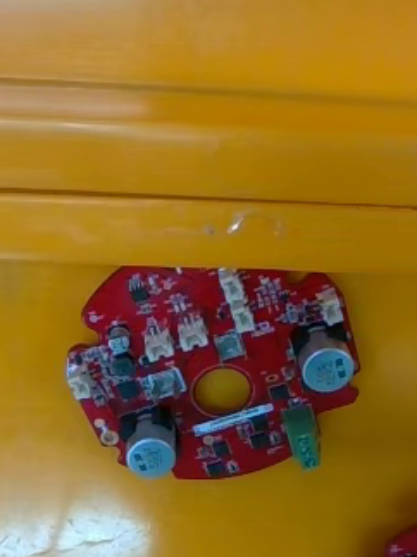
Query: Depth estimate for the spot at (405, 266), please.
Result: 15.3 cm.
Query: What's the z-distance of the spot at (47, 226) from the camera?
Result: 15.0 cm.
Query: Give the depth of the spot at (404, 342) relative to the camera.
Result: 22.5 cm.
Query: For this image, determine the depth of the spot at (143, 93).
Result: 20.2 cm.
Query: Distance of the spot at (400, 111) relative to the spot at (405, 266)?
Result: 6.7 cm.
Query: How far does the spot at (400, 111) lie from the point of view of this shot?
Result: 20.0 cm.
